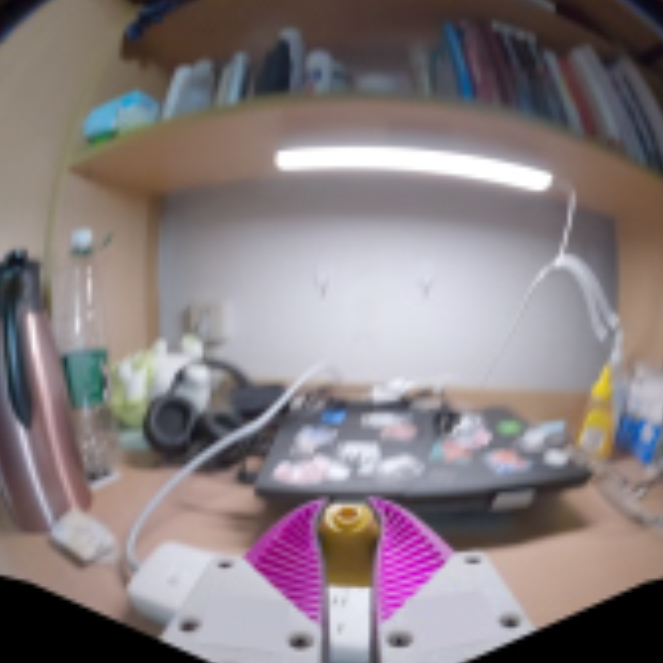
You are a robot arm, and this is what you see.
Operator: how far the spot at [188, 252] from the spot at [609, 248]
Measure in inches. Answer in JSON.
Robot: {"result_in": 41.1}
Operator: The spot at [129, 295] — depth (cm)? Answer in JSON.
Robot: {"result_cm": 57.7}
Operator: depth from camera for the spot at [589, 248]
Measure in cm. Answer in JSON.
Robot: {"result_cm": 66.3}
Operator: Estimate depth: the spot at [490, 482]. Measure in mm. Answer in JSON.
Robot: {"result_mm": 276}
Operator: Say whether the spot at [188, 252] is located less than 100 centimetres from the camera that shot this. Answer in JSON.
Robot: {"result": true}
